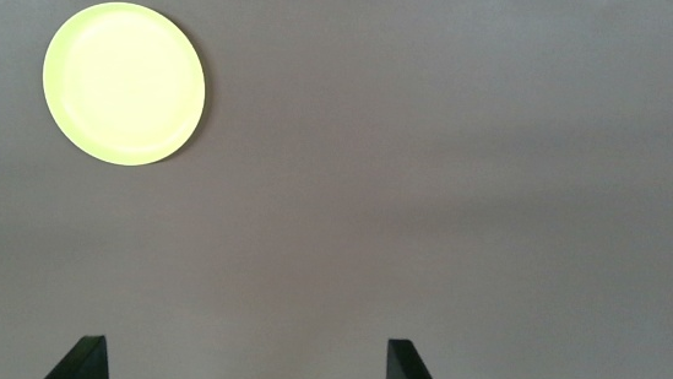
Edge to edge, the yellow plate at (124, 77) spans 0.185m.
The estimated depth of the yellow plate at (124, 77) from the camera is 0.556m.
